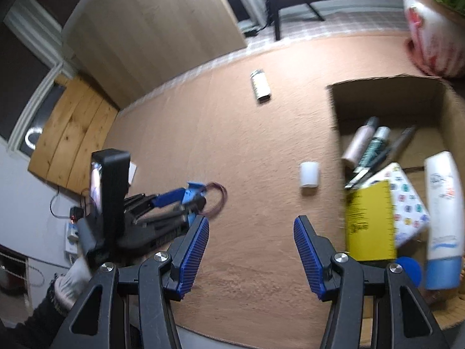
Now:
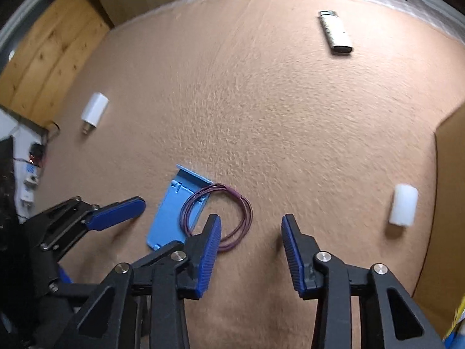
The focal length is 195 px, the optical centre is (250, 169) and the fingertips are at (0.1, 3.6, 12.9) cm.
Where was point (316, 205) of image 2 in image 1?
[256, 190]
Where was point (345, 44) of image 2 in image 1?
[265, 94]
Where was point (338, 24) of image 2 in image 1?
[263, 79]
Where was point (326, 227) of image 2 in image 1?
[263, 200]
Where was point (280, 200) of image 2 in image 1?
[238, 193]
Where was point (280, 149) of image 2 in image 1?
[235, 168]
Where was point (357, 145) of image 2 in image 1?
[275, 152]
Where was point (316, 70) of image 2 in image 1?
[250, 118]
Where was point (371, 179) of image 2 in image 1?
[286, 167]
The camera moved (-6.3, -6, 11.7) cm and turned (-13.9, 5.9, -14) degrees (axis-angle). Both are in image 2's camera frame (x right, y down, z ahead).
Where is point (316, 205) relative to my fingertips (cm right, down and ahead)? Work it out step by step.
Match in image 1: (256, 190)
Lens distortion: small
With the camera's turn undone = (256, 190) rotated by (13.9, -5.9, 14) degrees = (236, 141)
Parallax in x = 236 - 316 = -80 px
Pixels from centre = 236 - 250 = -14 px
Depth = (focal length * move right - pixels from centre * move ahead) / parallax = (195 * (-6.3) - (-14) * 11.7) / (-80) = (-1228.5 - (-163.8)) / (-80) = -1064.7 / (-80) = 13.3 cm
Right of the camera: about 4.8 cm
Down from the camera: about 2.6 cm
From the fingertips = (right, down, depth) - fingertips = (4.8, 2.6, 13.3) - (0.1, 3.6, 12.9) = (4.7, -1.0, 0.4) cm
Between the fingers? maybe
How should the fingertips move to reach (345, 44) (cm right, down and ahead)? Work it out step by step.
Match in image 1: (265, 94)
Lens distortion: too large to triangulate
Depth by eye: about 14.8 cm
Right of the camera: about 9.5 cm
Down from the camera: about -12.5 cm
From the fingertips = (right, down, depth) - fingertips = (9.5, -12.5, 14.8) - (0.1, 3.6, 12.9) = (9.4, -16.1, 1.9) cm
Between the fingers? no
